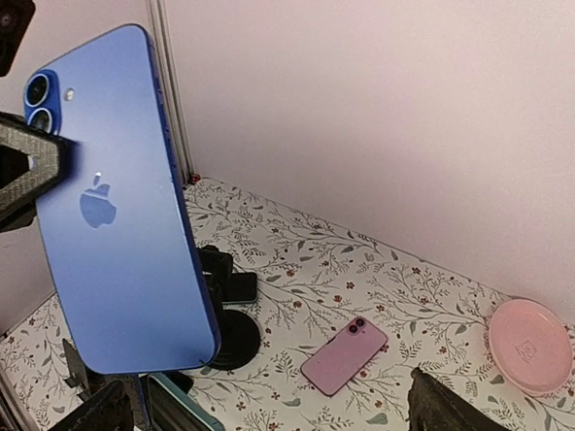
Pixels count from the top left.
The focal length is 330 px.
In its own frame, the gripper should go toward the blue-edged phone at (116, 230) by six centimetres to the left and four centimetres up.
Measured along the approach axis, the fingertips are short of the pink phone at (336, 363) by twenty-nine centimetres.
With the gripper as reference, the pink phone at (336, 363) sits to the right.
Counting only the direction the gripper points, the blue-edged phone at (116, 230) is ahead of the jaw tips by five centimetres.
